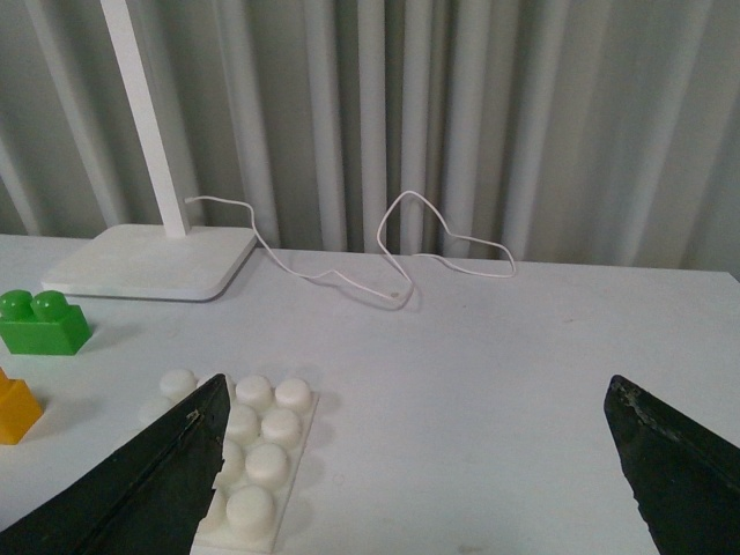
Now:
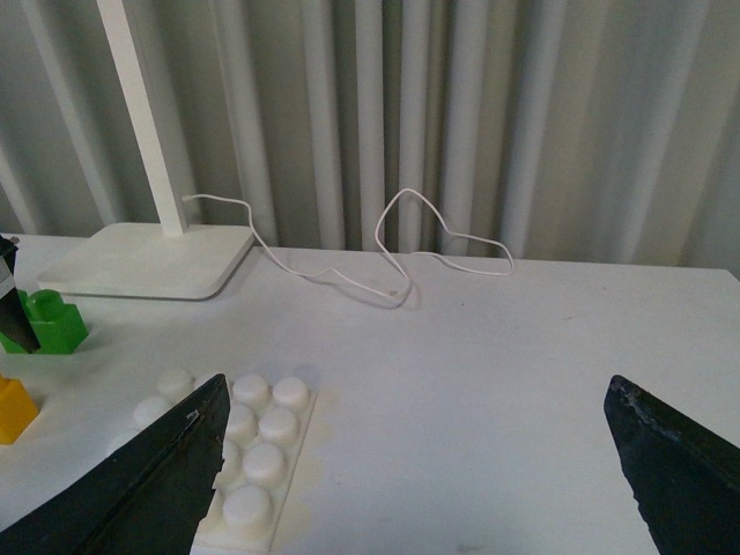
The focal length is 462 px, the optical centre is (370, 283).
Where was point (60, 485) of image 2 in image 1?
[64, 485]
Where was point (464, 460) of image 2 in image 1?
[465, 462]
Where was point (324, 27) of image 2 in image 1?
[327, 30]
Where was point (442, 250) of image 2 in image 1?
[443, 252]
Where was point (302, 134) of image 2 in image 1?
[304, 136]
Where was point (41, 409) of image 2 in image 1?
[44, 410]
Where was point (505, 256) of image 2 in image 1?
[507, 258]
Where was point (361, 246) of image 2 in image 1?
[363, 248]
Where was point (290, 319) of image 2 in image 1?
[292, 321]
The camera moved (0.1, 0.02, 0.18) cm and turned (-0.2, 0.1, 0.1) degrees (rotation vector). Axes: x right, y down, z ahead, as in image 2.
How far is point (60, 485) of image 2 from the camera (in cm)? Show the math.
In image 1: (64, 485)
Lens distortion: small
With the camera's turn undone = (64, 485) rotated by (0.2, -0.1, -0.1) degrees = (64, 484)
Shift in x = 64 - 60 = 4 px, too small to triangulate
Estimated depth ~ 30.9 cm
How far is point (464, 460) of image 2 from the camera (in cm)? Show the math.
In image 1: (465, 462)
Lens distortion: small
With the camera's turn undone = (465, 462) rotated by (0.2, -0.1, -0.1) degrees = (464, 460)
Shift in x = 464 - 464 = 0 px, too small to triangulate
Estimated depth ~ 32.2 cm
